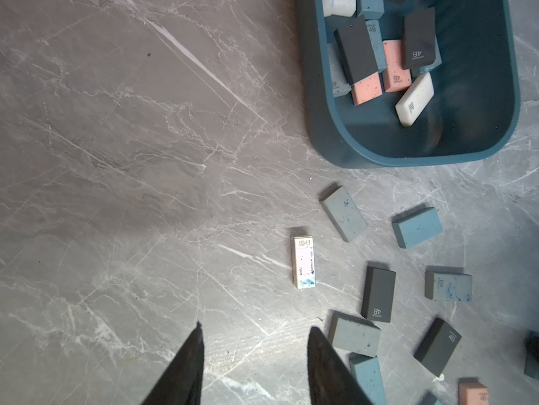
How far sideways must you move the gripper to be aligned with the dark eraser located at x=381, y=278? (Unit: m) 0.116 meters right
How far is the white sleeved eraser located at x=418, y=95 from the end effector fingertips? (Unit: m) around 0.251 meters
What distance separates the dark eraser located at x=381, y=278 from the camera? (Unit: m) around 0.221 meters
